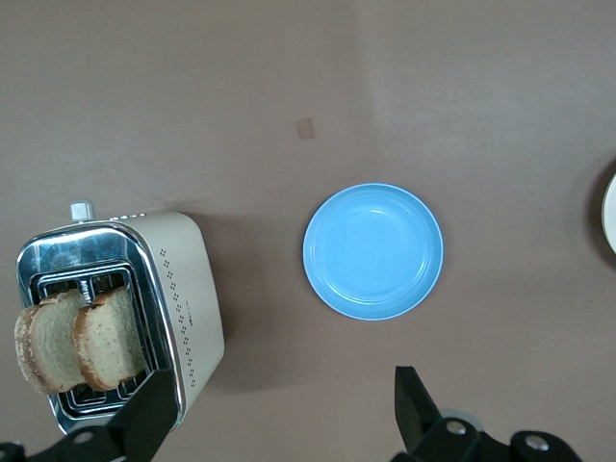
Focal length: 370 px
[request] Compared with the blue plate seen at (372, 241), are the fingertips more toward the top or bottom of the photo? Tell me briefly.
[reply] The fingertips are nearer the bottom of the photo than the blue plate seen at (372, 241).
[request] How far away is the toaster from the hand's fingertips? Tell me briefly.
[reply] Estimated at 28.2 cm.
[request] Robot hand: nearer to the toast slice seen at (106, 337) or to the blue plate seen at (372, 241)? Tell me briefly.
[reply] Nearer: the toast slice
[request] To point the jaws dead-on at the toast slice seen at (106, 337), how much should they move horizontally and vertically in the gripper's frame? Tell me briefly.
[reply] It's 20.0 cm left and 6.1 cm down.
